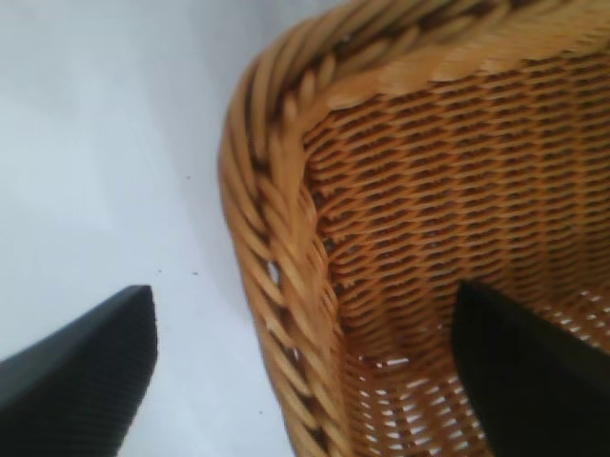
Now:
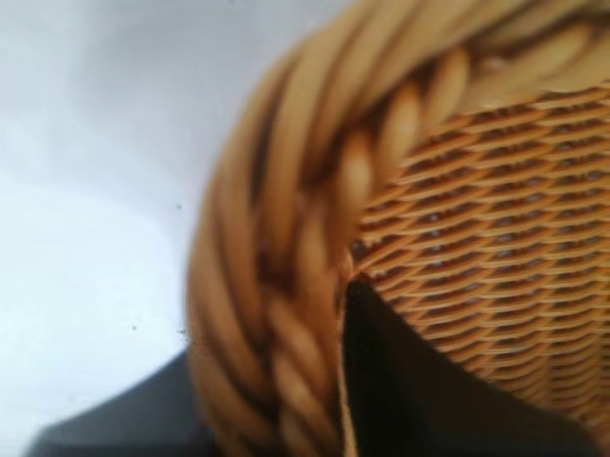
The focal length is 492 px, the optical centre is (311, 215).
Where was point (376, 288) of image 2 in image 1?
[335, 227]
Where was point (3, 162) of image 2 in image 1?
[64, 154]
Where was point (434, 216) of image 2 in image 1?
[370, 173]
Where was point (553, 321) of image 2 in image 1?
[469, 249]
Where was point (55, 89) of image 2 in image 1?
[99, 101]
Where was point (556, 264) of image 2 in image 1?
[465, 204]
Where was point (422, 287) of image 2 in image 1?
[368, 226]
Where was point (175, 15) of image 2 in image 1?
[179, 45]
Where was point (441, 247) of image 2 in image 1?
[378, 195]
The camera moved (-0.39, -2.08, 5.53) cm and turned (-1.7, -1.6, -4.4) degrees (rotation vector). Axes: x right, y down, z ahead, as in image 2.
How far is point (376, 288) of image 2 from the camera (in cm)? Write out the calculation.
Match in image 1: (335, 227)
Lens distortion: small
Corrected for the turn = (335, 227) rotated by (1.7, 1.6, 4.4) degrees = (348, 215)
Parallax in y = 215 - 288 = -73 px
Pixels from centre = 215 - 215 = 0 px
Depth = (focal length * move down - pixels from centre * move ahead) / parallax = (492 * (-2.08) - 0 * 5.53) / (-73) = (-1023.36 - 0) / (-73) = -1023.36 / (-73) = 14.0 cm
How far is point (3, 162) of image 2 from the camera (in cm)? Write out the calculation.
Match in image 1: (64, 154)
Lens distortion: small
Corrected for the turn = (64, 154) rotated by (1.7, 1.6, 4.4) degrees = (86, 122)
Parallax in x = 86 - 3 = 83 px
Pixels from centre = 86 - 311 = -225 px
Depth = (focal length * move right - pixels from centre * move ahead) / parallax = (492 * (-0.39) - (-225) * 5.53) / 83 = (-191.88 - (-1244.25)) / 83 = 1052.37 / 83 = 12.7 cm
